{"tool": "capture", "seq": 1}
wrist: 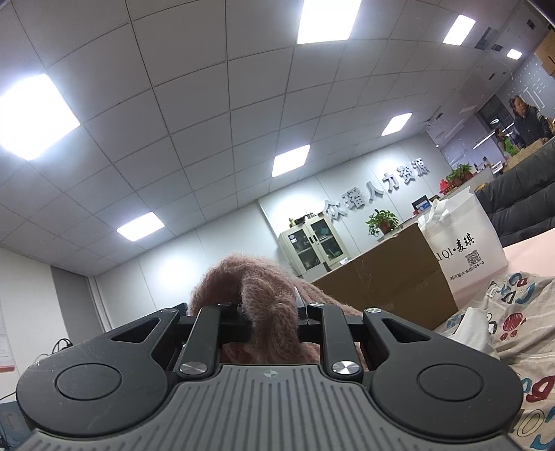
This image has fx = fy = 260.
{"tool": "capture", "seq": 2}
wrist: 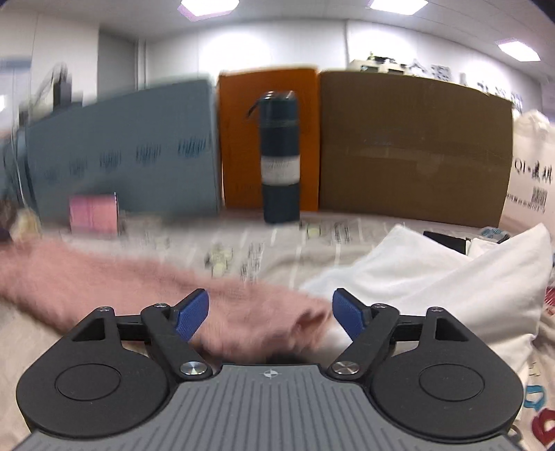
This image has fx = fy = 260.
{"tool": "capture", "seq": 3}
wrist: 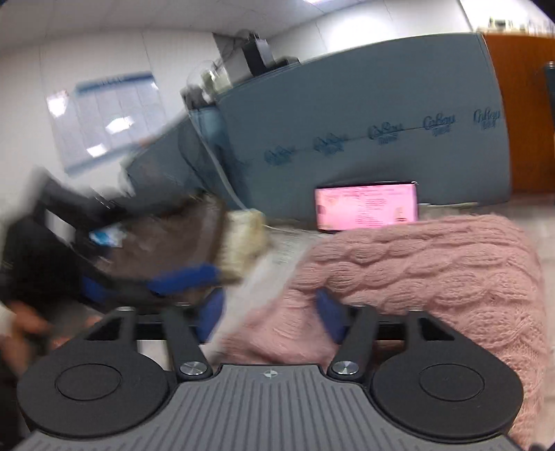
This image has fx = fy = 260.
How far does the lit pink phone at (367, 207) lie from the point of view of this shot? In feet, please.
1.2 ft.
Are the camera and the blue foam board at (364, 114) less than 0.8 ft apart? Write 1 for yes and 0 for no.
0
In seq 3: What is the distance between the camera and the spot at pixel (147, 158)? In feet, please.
2.2 ft.
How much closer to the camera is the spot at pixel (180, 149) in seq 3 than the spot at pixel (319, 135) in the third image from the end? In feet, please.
9.3 ft.
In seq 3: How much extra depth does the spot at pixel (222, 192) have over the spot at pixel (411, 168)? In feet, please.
0.6 ft.
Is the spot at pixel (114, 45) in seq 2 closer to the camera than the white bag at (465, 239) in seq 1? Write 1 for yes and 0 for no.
0
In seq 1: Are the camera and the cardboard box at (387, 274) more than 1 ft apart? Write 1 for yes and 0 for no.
1
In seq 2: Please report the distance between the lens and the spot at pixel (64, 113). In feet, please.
1.3 ft.
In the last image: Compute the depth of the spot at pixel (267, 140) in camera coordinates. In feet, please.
1.4 ft.
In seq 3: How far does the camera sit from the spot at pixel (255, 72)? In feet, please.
1.5 ft.
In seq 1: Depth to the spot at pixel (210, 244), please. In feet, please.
13.8 ft.
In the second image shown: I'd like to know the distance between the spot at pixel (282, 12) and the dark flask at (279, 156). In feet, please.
12.5 ft.
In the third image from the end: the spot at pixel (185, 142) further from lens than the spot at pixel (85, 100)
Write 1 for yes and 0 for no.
1
